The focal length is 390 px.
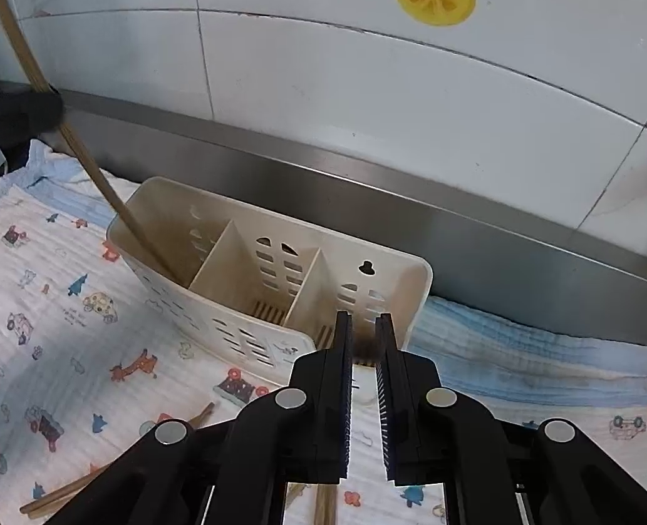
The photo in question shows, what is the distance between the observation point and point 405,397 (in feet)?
0.258

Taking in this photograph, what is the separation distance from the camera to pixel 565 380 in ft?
0.989

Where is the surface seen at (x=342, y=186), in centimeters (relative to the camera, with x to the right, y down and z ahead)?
(1.4, -5.8, 29.4)

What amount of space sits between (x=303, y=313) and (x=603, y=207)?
0.234m

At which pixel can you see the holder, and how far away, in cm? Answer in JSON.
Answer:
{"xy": [404, 297], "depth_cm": 22.7}

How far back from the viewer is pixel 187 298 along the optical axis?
0.689 feet

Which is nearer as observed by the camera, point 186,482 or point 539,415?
point 186,482

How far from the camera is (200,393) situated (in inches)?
11.97

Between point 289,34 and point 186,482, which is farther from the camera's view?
point 289,34

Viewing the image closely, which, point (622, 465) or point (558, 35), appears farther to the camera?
point (622, 465)

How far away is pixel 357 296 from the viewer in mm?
259

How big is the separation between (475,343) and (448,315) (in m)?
0.037

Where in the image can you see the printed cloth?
[15, 303]

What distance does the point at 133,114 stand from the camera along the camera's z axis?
33.9 centimetres

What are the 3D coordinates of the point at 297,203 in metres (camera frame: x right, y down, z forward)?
(-0.023, -0.050, 0.329)

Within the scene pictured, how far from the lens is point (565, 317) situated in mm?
310

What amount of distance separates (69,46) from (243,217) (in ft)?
1.067

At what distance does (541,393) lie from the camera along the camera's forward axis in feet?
0.976

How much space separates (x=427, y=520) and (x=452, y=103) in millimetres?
310
